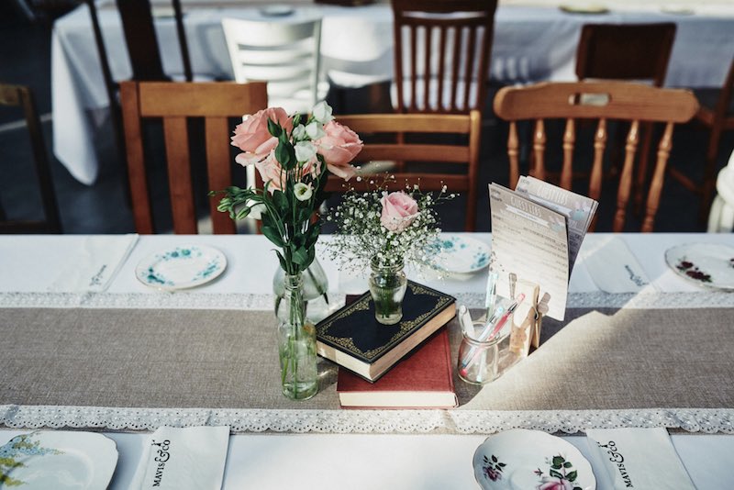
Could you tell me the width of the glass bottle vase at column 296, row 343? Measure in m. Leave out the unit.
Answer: 0.05
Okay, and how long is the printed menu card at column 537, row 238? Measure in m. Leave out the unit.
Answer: 0.20
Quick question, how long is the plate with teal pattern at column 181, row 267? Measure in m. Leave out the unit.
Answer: 0.16
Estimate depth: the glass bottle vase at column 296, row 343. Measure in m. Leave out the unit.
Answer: 1.42
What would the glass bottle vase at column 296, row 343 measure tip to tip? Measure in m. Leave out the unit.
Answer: 0.17
